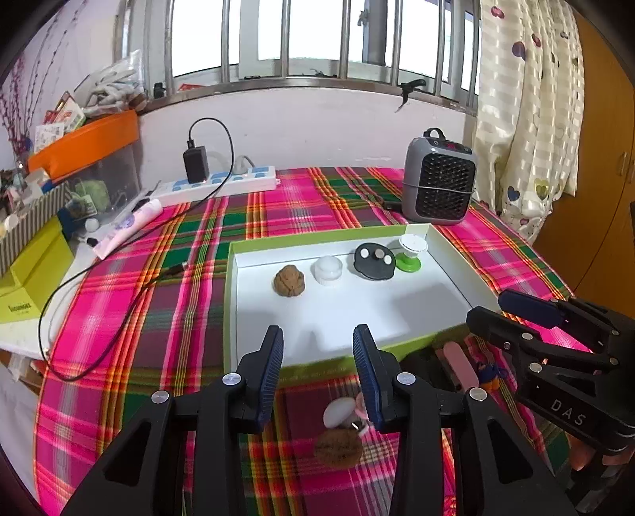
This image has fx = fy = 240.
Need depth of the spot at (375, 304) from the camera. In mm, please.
around 228 mm
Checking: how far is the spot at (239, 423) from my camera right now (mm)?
around 63 mm
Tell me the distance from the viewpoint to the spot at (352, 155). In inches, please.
around 22.7 in
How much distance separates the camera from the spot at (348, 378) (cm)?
around 17.1 cm
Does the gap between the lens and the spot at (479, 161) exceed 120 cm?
no
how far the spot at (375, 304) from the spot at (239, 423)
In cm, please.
around 18.4 cm
